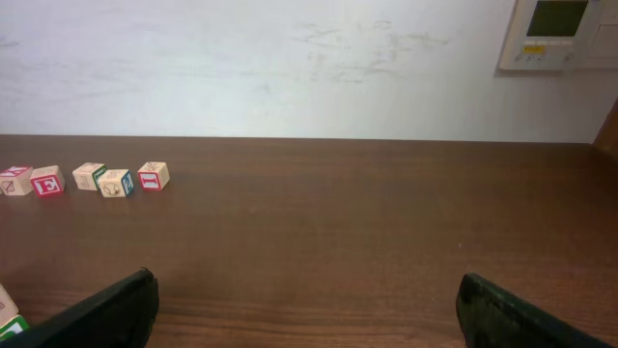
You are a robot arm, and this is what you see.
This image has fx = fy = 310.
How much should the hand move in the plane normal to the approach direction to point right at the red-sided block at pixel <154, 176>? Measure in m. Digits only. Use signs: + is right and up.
[-0.221, -0.120]
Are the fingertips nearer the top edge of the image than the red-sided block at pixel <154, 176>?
no
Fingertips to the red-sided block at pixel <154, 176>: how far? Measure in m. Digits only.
0.417
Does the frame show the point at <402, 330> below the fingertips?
yes
